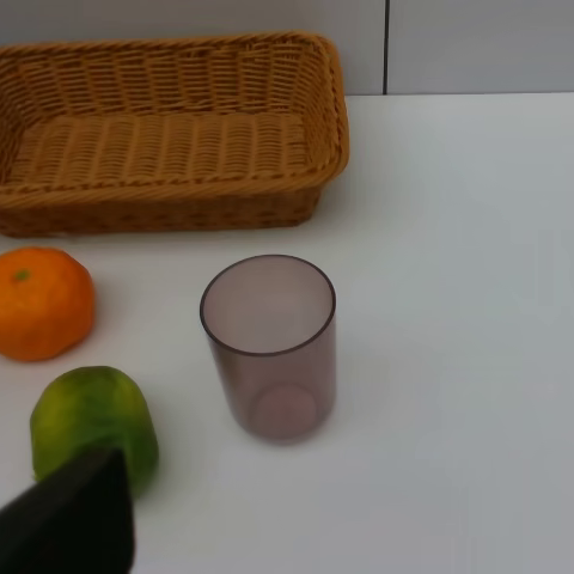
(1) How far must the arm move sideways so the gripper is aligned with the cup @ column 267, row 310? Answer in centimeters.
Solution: left 6.0 cm
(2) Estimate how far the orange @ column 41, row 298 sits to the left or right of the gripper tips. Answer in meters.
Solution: left 0.197 m
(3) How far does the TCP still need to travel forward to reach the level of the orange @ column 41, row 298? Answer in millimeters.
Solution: roughly 300 mm
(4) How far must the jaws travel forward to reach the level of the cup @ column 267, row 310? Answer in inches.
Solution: roughly 10.8 in
